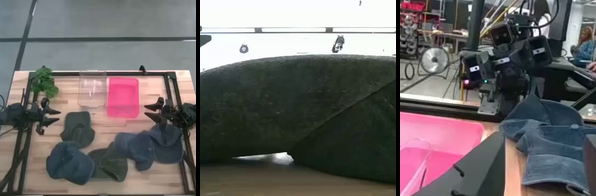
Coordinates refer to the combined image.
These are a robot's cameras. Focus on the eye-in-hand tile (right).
closest between the spot at pixel (451, 140) and the spot at pixel (441, 56) - The spot at pixel (451, 140).
spatial distance the spot at pixel (441, 56) to the spot at pixel (435, 40) - 55cm.
estimated depth of the spot at pixel (472, 190) - 6cm.
